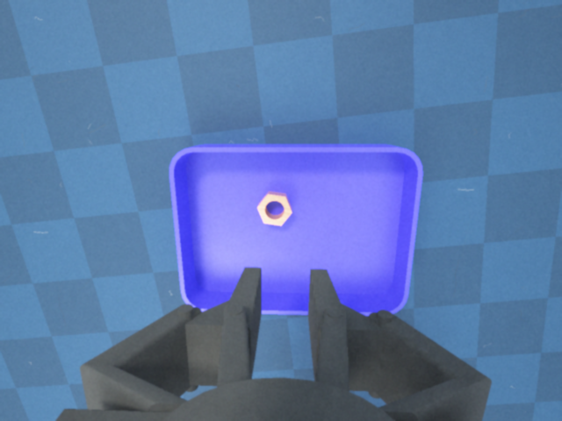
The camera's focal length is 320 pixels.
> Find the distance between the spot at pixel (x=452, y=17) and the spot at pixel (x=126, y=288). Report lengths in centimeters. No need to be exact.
Approximately 28 centimeters
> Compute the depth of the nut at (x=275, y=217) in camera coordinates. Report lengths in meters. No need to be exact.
Approximately 0.21 meters
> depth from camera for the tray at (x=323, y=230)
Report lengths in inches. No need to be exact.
Approximately 8 inches
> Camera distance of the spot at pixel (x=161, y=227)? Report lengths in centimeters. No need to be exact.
Approximately 22 centimeters
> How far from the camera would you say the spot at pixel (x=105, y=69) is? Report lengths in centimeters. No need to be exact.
Approximately 19 centimeters
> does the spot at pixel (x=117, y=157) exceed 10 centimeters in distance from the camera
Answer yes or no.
Yes
